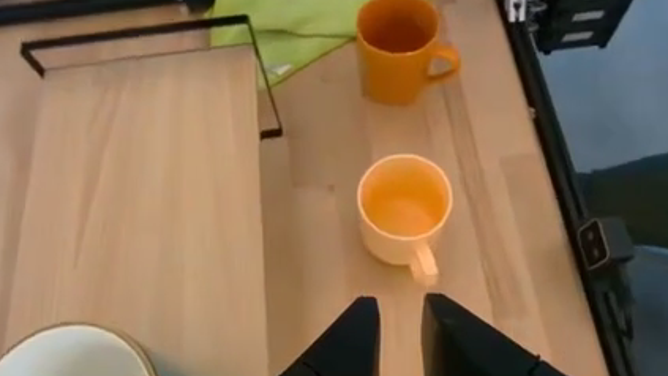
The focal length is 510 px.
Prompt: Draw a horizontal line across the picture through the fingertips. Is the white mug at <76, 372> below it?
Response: Yes

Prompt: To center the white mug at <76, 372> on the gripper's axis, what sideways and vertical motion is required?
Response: 6.0 in left and 4.1 in down

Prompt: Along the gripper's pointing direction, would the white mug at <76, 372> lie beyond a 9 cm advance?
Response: Yes

